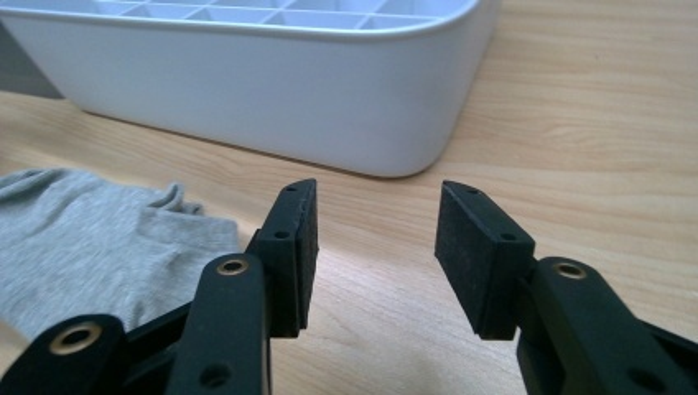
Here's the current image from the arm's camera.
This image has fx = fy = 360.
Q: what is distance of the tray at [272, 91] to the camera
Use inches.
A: Close to 6.7 in.
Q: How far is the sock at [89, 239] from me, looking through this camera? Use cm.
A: I'd say 16.6 cm.
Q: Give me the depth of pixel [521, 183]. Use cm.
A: 17.7 cm from the camera.
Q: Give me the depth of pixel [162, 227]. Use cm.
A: Depth: 16.1 cm.
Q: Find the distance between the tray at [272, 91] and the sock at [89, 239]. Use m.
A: Roughly 0.110 m.
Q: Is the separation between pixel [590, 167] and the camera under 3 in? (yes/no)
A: no
